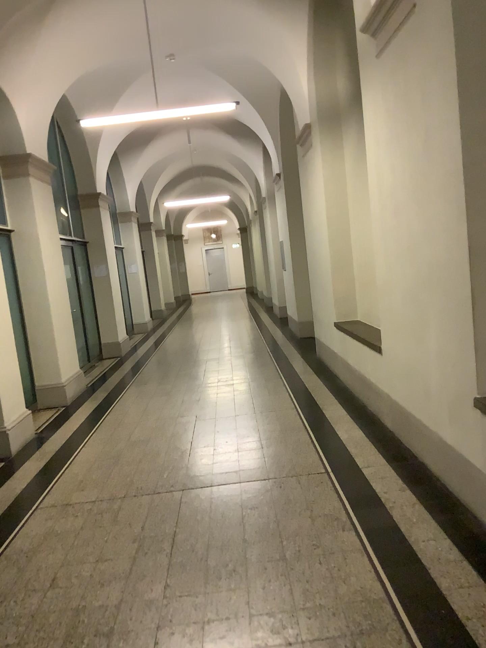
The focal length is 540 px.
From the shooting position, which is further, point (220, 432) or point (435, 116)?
point (220, 432)

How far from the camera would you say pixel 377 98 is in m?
3.80

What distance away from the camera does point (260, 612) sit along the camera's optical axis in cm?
233

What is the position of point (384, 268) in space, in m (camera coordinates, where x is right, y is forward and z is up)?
(1.06, 4.01, 0.36)

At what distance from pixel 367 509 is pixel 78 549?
166 centimetres

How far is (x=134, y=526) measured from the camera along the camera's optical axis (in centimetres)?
325

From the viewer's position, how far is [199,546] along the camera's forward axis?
293cm

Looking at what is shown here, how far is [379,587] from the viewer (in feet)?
7.91

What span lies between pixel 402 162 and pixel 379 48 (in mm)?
859

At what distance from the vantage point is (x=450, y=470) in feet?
10.6

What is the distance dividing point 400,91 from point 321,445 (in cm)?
261

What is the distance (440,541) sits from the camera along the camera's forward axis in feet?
8.87

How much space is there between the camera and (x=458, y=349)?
290 centimetres

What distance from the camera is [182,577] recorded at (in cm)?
266

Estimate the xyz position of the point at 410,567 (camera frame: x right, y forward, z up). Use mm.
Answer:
(791, 2531, -1176)

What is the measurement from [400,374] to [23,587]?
2.76 metres

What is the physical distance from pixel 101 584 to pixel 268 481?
54.4 inches

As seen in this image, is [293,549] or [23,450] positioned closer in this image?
[293,549]

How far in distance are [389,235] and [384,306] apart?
0.59 m

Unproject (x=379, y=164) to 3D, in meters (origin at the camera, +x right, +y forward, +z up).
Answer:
(0.99, 3.87, 1.10)
